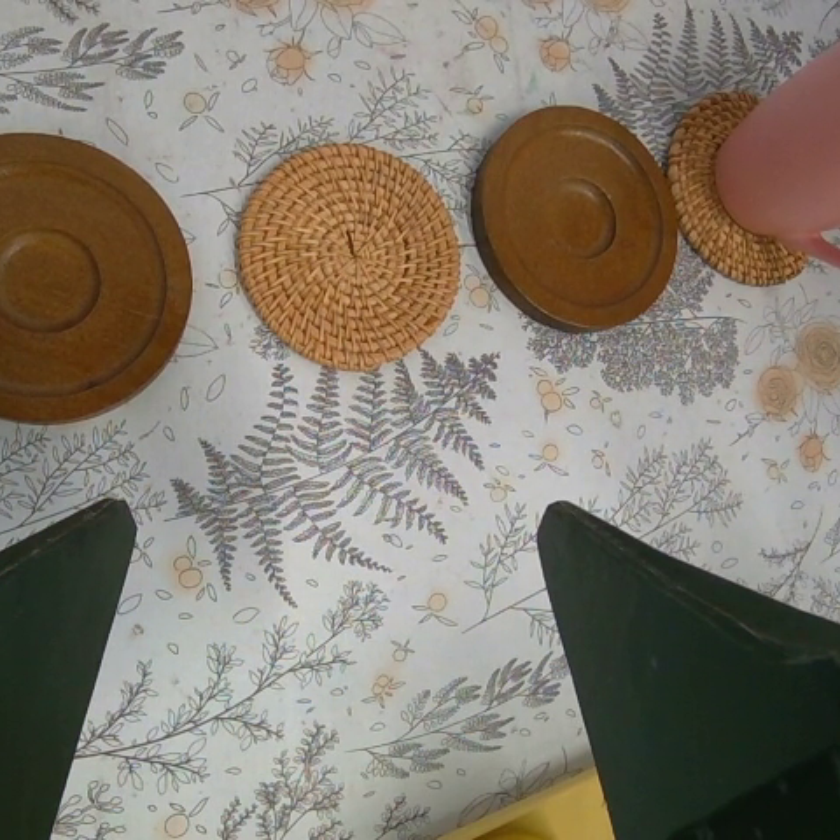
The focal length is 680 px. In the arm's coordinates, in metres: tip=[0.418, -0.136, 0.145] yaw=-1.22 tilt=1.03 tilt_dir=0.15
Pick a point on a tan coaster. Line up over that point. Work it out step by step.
Tan coaster: at (349, 249)
Spot straight below the gripper: (237, 514)
Gap right in the image ≈ 0.044 m
Gap up in the image ≈ 0.113 m
Image right, in the arm's axes = (cos(yaw), sin(yaw)) = (cos(-1.22), sin(-1.22)) = (0.344, -0.939)
Image up, in the arm's axes = (-sin(yaw), cos(yaw)) = (0.939, 0.344)
Move = gap right × image right + gap up × image up = 0.044 × (0.344, -0.939) + 0.113 × (0.939, 0.344) = (0.121, -0.002) m
New position = tip + move = (0.418, -0.136) + (0.121, -0.002) = (0.539, -0.138) m
Distance to move = √(0.121² + (-0.002)²) = 0.121 m
Lined up before moving (within 0.02 m)? 0.121 ≥ 0.02, so no
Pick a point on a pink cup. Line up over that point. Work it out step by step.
Pink cup: at (814, 161)
Spot straight below the gripper: (237, 514)
Gap right in the image ≈ 0.240 m
Gap up in the image ≈ 0.154 m
Image right, in the arm's axes = (cos(yaw), sin(yaw)) = (cos(-1.22), sin(-1.22)) = (0.344, -0.939)
Image up, in the arm's axes = (-sin(yaw), cos(yaw)) = (0.939, 0.344)
Move = gap right × image right + gap up × image up = 0.240 × (0.344, -0.939) + 0.154 × (0.939, 0.344) = (0.227, -0.172) m
New position = tip + move = (0.418, -0.136) + (0.227, -0.172) = (0.645, -0.308) m
Distance to move = √(0.227² + (-0.172)²) = 0.285 m
Lined up before moving (within 0.02 m)? 0.285 ≥ 0.02, so no
